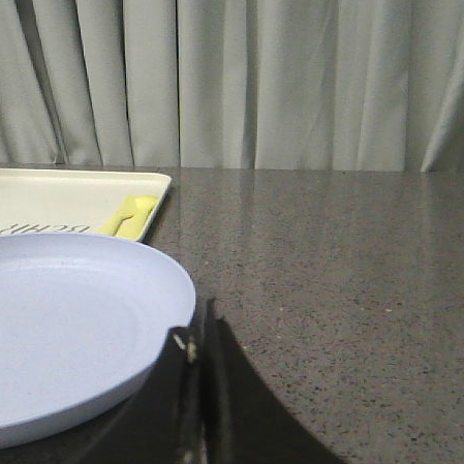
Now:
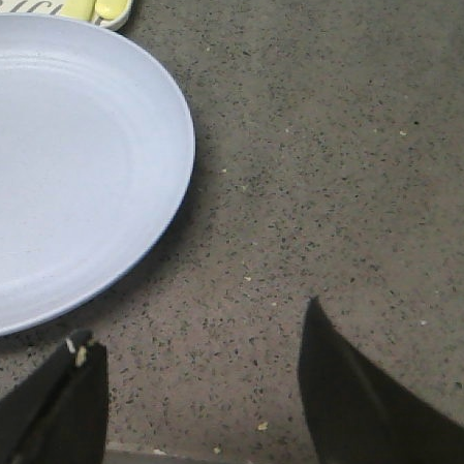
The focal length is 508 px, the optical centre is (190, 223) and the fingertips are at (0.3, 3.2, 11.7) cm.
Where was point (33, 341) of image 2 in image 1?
out of view
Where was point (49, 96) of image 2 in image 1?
[67, 288]
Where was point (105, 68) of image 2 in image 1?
[121, 267]
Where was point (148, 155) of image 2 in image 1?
[154, 322]
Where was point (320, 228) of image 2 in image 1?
[325, 376]
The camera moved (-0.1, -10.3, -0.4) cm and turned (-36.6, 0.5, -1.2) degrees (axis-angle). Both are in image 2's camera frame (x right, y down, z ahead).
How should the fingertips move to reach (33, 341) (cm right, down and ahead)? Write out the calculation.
In image 1: out of view, so can't triangulate
Depth by eye ≈ 24.5 cm
Right of the camera = (x - centre x) × depth / focal length = (33 - 190) × 24.5 / 508 = -7.6 cm
Down from the camera = (y - centre y) × depth / focal length = (341 - 223) × 24.5 / 508 = 5.7 cm
From the fingertips = (right, down, depth) - fingertips = (-7.6, 5.7, 24.5) - (0.3, 3.2, 11.7) = (-7.9, 2.5, 12.8) cm
Between the fingers? no
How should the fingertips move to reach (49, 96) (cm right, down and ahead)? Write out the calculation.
In image 1: (67, 288)
Lens distortion: small
Corrected for the turn = (67, 288) rotated by (36.6, -0.5, 1.2) degrees = (47, -66)
Disparity in y = -66 - 96 = -162 px
Pixels from centre = -66 - 223 = -289 px
Depth = (focal length × move down - pixels from centre × move ahead) / disparity = (508 × (-10.3) - (-289) × (-0.4)) / (-162) = (-5232.4 - 115.6) / (-162) = -5348 / (-162) = 33.0 cm
Right of the camera = (x - centre x) × depth / focal length = (49 - 190) × 33.0 / 508 = -9.2 cm
Down from the camera = (y - centre y) × depth / focal length = (96 - 223) × 33.0 / 508 = -8.2 cm
From the fingertips = (right, down, depth) - fingertips = (-9.2, -8.2, 33.0) - (0.3, 3.2, 11.7) = (-9.5, -11.4, 21.3) cm
Between the fingers? no
